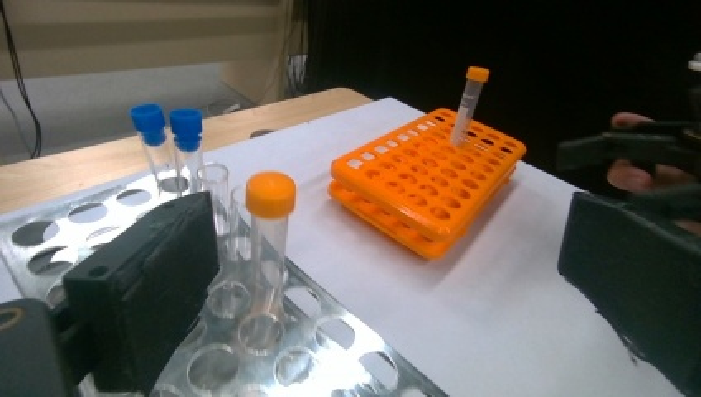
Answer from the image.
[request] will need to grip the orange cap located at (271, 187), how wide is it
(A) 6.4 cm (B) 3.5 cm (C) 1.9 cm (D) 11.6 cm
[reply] (C) 1.9 cm
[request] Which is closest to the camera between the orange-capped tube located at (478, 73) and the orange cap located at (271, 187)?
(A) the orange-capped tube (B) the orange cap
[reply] (B) the orange cap
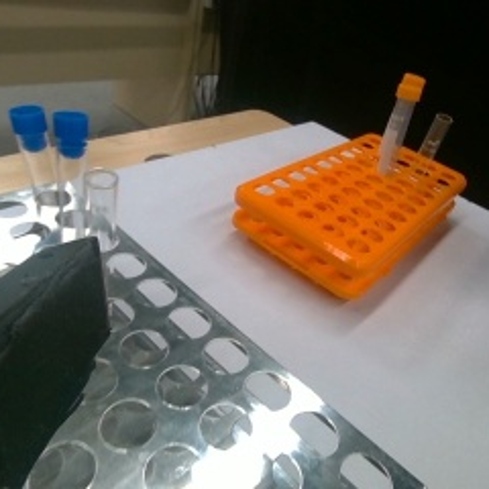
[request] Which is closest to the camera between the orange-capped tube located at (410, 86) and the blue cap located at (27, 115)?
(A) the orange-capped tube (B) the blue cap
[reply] (B) the blue cap
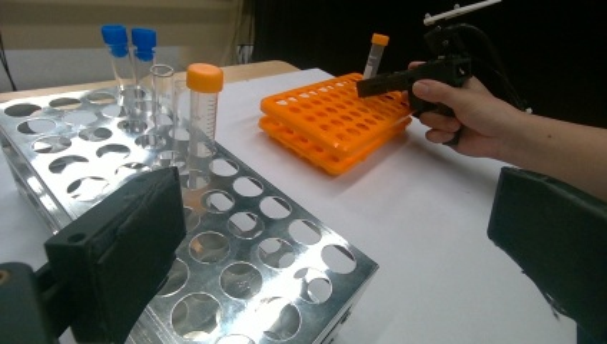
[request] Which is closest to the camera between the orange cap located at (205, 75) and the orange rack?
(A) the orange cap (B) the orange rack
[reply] (A) the orange cap
